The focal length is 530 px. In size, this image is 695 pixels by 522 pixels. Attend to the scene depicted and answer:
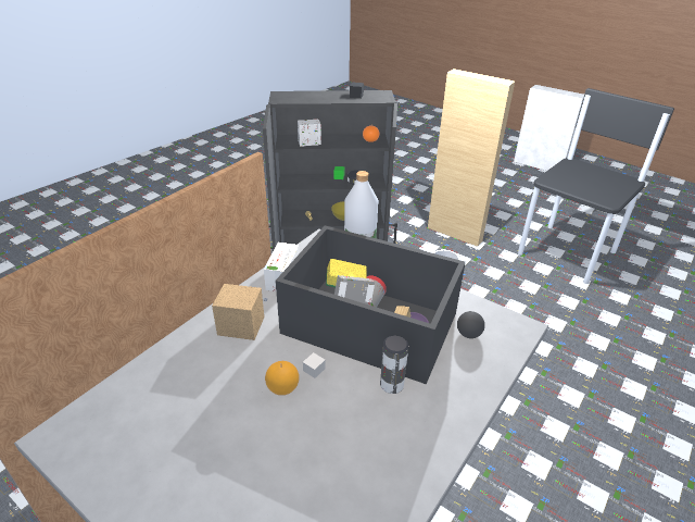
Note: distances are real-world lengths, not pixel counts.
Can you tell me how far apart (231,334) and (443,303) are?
52.1 cm

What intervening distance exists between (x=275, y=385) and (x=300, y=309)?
194mm

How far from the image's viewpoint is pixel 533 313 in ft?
8.655

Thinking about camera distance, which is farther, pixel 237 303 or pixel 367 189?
pixel 367 189

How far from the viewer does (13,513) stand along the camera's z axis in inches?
69.54

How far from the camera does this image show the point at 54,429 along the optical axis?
1076mm

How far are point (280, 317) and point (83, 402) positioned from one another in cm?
47.2

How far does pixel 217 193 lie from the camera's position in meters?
1.605

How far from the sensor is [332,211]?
2.509m

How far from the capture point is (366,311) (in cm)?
114.5

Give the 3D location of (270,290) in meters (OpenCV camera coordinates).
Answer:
(-0.211, 0.082, 1.446)

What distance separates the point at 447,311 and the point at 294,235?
158.7cm

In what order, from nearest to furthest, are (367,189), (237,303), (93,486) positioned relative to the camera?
(93,486) < (237,303) < (367,189)

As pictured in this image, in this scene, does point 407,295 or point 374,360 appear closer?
point 374,360

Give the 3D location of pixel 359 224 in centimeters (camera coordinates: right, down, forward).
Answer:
(3.3, -9.5, 138.2)

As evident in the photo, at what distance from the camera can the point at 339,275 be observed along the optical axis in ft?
4.139

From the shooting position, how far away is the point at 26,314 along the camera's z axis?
1.228m
